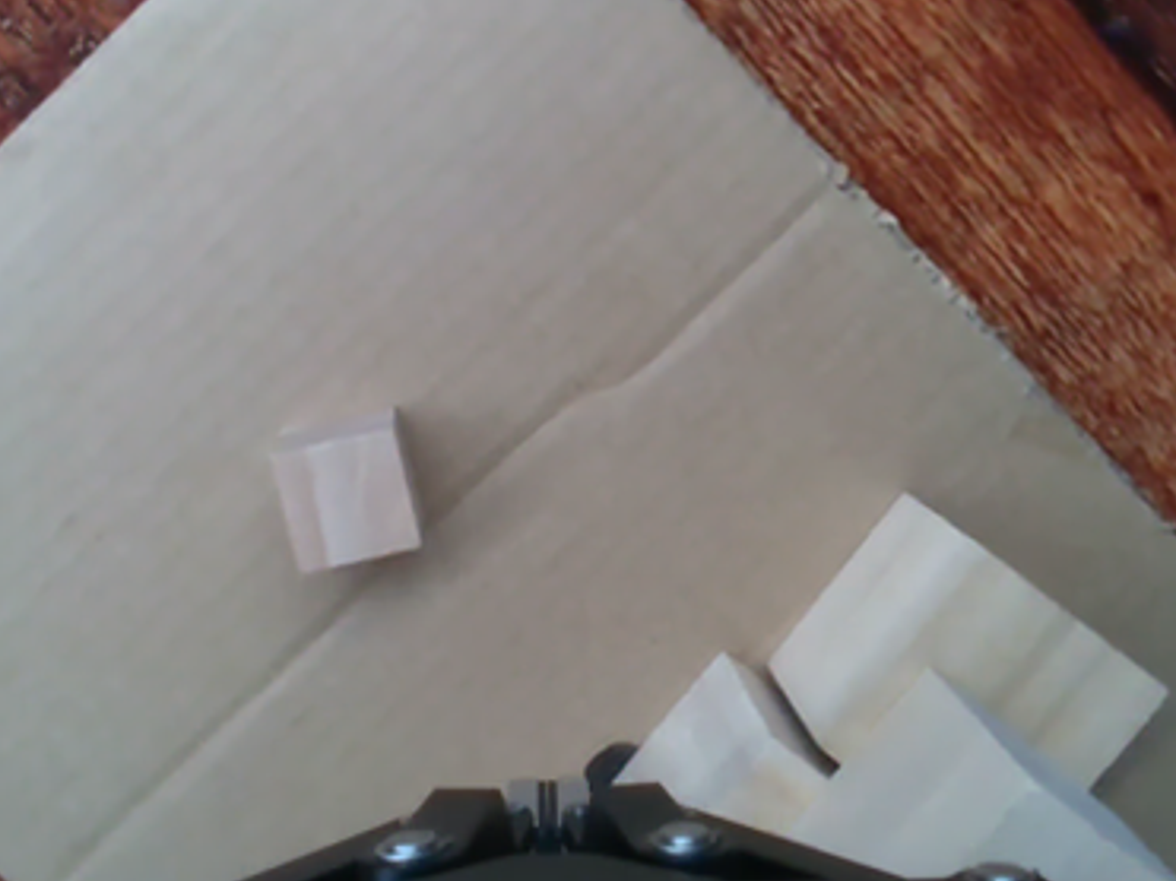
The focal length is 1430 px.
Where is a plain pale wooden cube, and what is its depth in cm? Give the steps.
Pixel: (343, 470)
Endpoints: (331, 426), (360, 560)
Apparent size = sqrt((360 - 331)^2 + (560 - 426)^2) = 137 px
Physical size: about 3.3 cm
Distance = focal length * physical size / apparent size = 1430 * 3.3 / 137 = 34.4 cm
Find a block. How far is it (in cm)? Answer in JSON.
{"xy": [927, 603], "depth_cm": 33.7}
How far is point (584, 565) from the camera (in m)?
0.381
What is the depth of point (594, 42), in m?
0.358
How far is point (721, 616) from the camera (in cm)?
38.7
